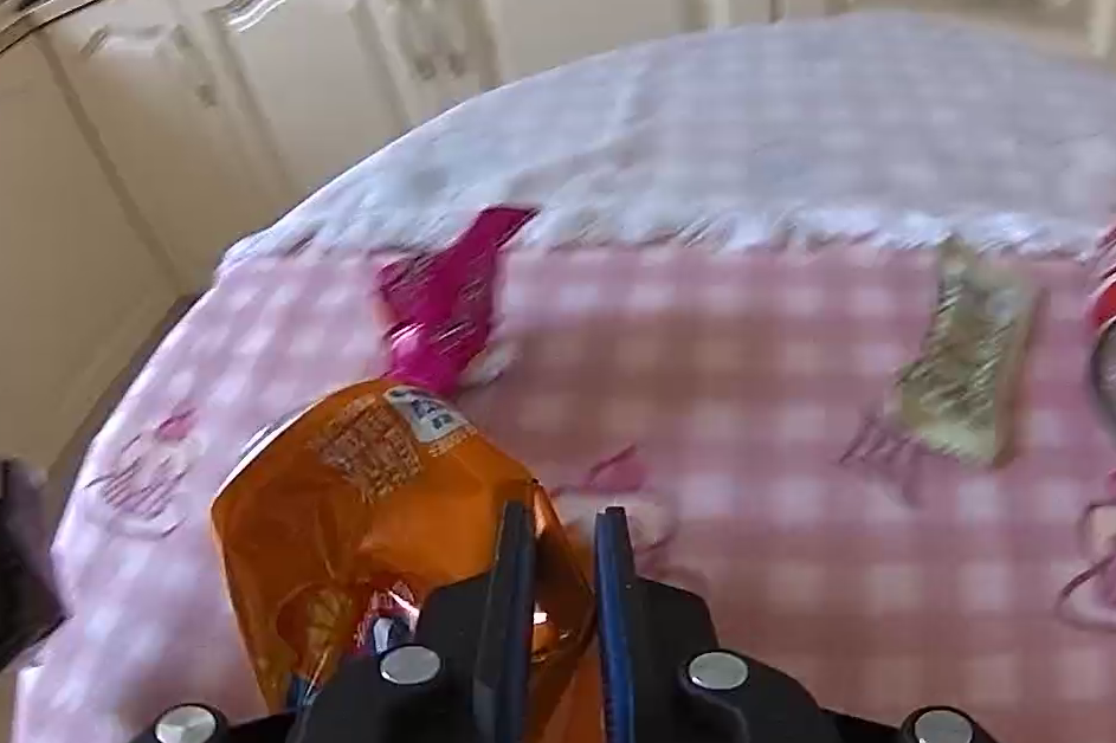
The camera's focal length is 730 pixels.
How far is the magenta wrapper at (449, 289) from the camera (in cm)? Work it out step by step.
True size ~ 3.4 cm
Edge pixels: (383, 266), (494, 305)
Size in the image = sqrt((494 - 383)**2 + (305 - 266)**2) = 118 px
Distance from the camera = focal length * true size / size in the image = 730 * 3.4 / 118 = 21.0 cm
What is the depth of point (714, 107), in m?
0.316
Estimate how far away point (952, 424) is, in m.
0.175
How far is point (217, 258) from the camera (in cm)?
130.9
